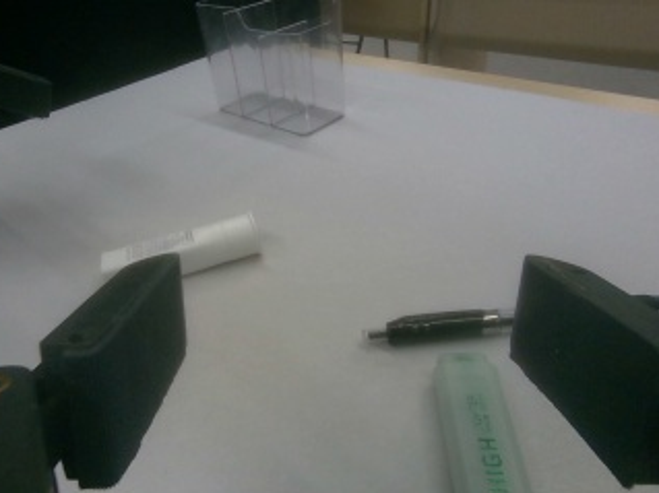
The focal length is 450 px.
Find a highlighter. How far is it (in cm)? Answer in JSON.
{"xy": [478, 434], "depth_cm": 15.9}
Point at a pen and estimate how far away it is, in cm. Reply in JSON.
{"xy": [447, 326], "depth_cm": 21.0}
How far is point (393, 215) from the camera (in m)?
0.295
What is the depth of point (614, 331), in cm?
7.0
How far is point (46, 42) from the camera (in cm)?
70.6
